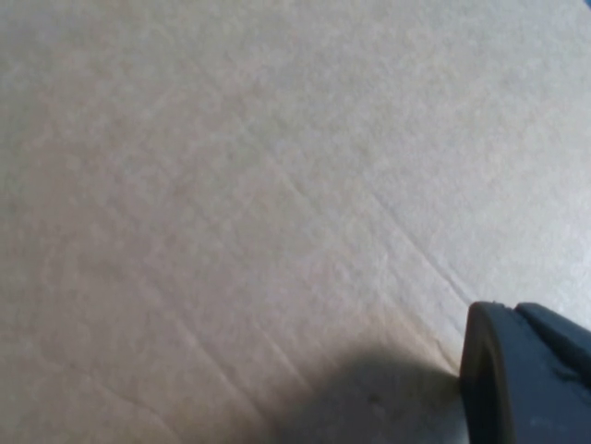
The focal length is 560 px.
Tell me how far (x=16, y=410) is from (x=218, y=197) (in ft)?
0.160

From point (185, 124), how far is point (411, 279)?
2.21 inches

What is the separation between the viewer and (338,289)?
0.363 feet

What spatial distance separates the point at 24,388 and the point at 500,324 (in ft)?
0.264

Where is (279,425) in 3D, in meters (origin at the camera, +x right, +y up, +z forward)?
(-0.003, -0.034, 0.096)

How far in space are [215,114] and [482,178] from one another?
0.212ft

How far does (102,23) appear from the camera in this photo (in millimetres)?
115

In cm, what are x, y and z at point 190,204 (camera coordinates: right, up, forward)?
(-2.0, 0.4, 10.6)

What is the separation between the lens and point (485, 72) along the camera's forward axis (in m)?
0.148

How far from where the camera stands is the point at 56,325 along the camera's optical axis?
0.089 metres

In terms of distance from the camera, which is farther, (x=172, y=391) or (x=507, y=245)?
(x=507, y=245)

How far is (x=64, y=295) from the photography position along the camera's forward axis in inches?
3.58

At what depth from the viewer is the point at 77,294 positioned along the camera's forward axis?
92mm

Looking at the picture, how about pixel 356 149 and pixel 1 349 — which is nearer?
pixel 1 349

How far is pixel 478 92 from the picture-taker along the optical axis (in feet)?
0.474

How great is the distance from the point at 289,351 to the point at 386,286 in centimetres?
2.6

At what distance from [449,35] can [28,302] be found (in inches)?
4.70

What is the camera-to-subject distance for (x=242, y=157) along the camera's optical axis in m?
0.114

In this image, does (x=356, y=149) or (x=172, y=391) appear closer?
(x=172, y=391)

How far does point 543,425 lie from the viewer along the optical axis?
0.250 feet

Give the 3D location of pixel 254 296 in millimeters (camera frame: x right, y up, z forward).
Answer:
(-8, -13, 103)
